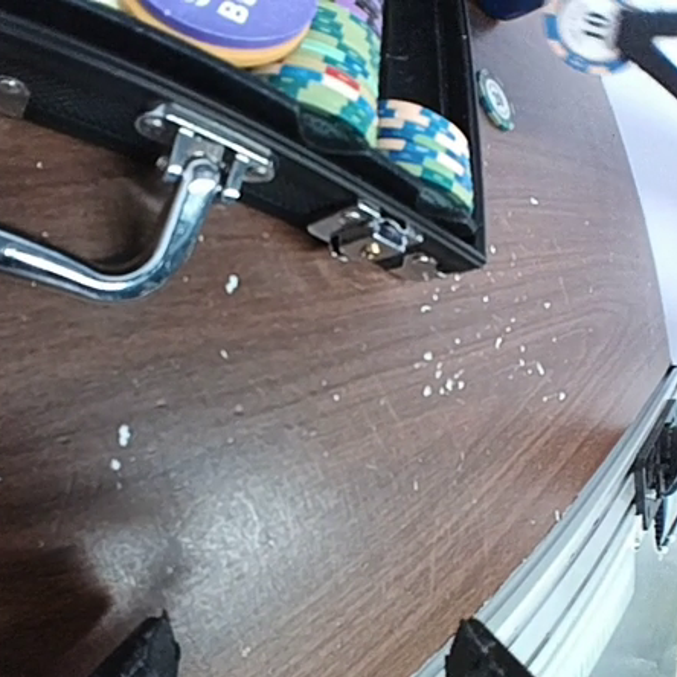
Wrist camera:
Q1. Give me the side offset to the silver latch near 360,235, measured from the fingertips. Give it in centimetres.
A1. 1.3 cm right

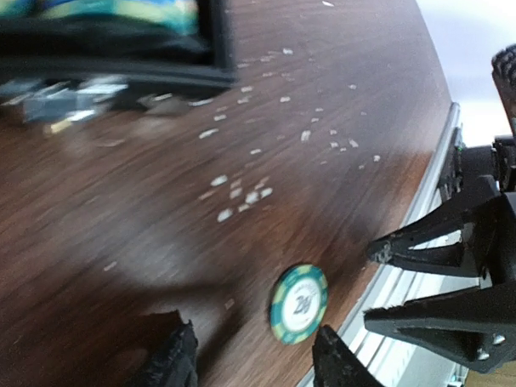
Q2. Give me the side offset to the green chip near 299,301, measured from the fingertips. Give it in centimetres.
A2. 2.2 cm right

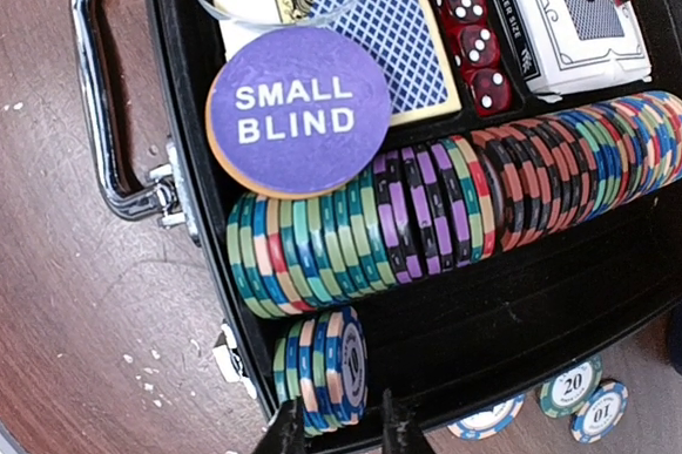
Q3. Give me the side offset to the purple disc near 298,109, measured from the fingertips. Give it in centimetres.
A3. 1.1 cm left

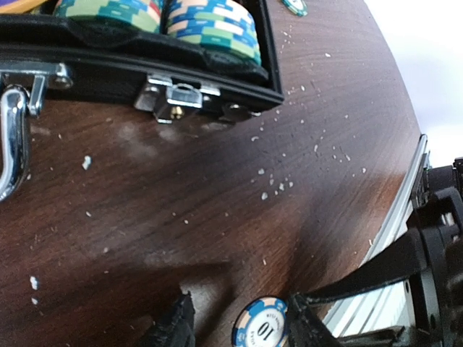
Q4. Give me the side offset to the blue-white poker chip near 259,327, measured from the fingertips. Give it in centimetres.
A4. 1.0 cm right

